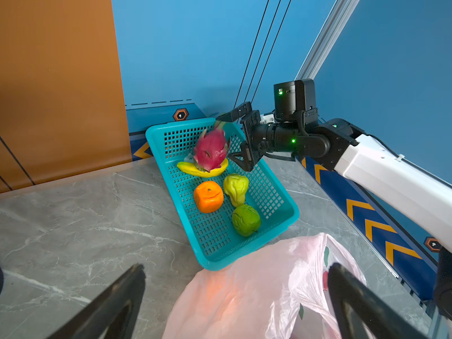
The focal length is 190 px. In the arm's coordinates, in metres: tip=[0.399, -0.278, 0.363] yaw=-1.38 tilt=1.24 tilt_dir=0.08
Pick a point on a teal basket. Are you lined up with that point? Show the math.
Teal basket: at (269, 191)
Going straight down, the gripper lands at: (183, 328)
Error right in the picture ≈ 0.182 m
Error up in the picture ≈ 0.278 m
Picture right, in the arm's axes = (cos(yaw), sin(yaw)) = (cos(-1.38), sin(-1.38)) = (0.190, -0.982)
Picture up, in the arm's axes = (-sin(yaw), cos(yaw)) = (0.982, 0.190)
Move = error right * picture right + error up * picture up = 0.182 * (0.190, -0.982) + 0.278 * (0.982, 0.190) = (0.308, -0.126) m
Goal = tip + move = (0.399, -0.278) + (0.308, -0.126) = (0.707, -0.404) m
Length of the move = sqrt(0.308^2 + (-0.126)^2) = 0.333 m
Lined up (within 0.02 m)? 0.333 >= 0.02, so no
